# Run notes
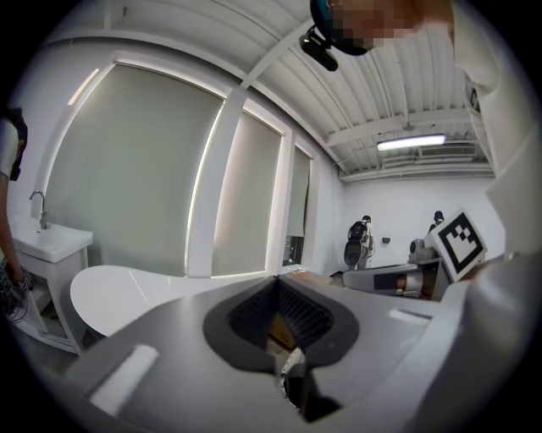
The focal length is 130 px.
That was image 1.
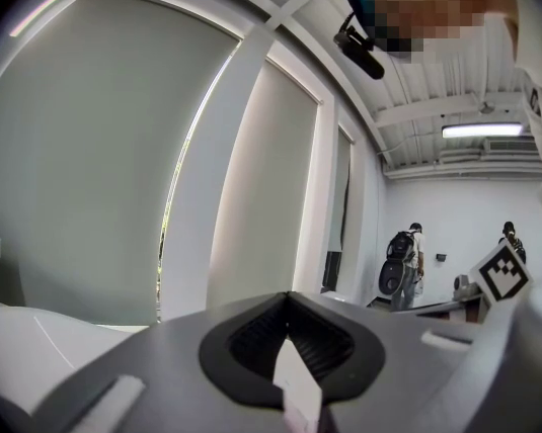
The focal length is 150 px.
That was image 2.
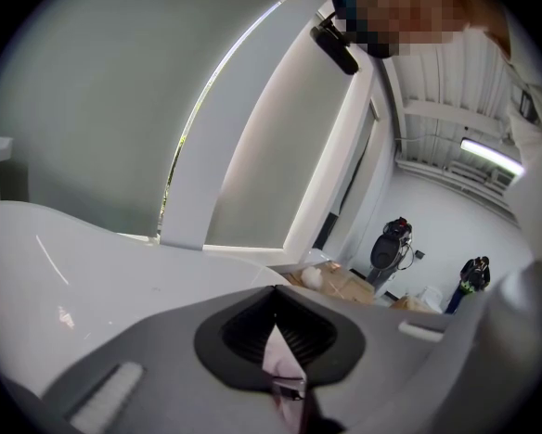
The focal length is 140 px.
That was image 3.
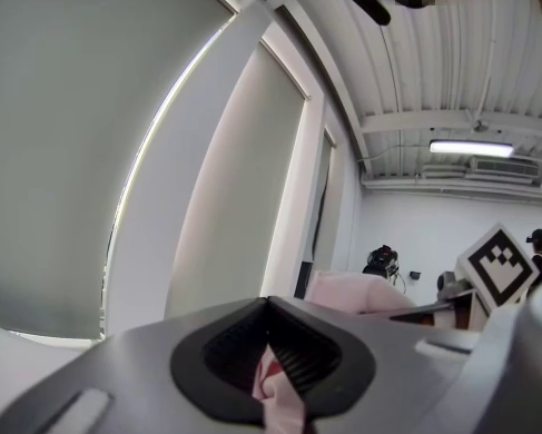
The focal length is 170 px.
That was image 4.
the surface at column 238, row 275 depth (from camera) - 1.00 m
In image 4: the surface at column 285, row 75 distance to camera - 1.21 m
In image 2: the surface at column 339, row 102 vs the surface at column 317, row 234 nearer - the surface at column 317, row 234
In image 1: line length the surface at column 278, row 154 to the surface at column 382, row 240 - 2.78 m
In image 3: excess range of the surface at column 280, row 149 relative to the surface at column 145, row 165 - 0.38 m
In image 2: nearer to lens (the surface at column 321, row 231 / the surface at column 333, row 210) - the surface at column 321, row 231
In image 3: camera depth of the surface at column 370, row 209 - 1.88 m
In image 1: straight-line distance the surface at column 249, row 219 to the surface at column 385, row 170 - 2.83 m
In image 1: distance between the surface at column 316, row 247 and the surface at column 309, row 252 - 0.15 m
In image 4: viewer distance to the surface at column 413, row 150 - 2.02 m
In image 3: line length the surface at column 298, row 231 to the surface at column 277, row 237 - 0.19 m
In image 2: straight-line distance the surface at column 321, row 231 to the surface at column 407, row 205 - 2.41 m
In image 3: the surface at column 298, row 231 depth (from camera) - 1.18 m
